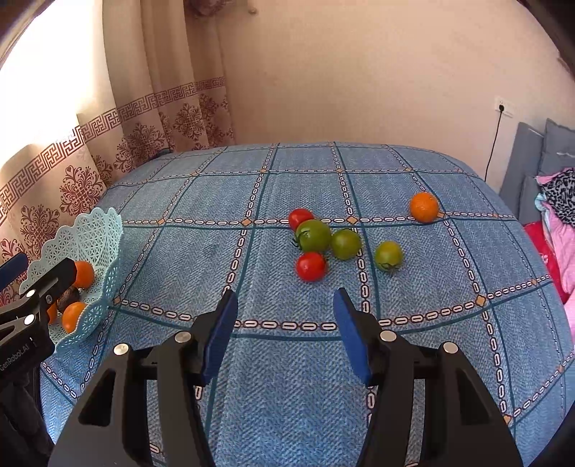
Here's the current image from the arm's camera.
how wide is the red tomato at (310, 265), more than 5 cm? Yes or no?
No.
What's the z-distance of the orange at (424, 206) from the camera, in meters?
0.222 m.
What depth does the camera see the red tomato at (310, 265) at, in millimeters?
188 mm.
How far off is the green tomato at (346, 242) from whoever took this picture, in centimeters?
20.1 cm.
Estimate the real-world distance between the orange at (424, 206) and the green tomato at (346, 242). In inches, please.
4.6 in.
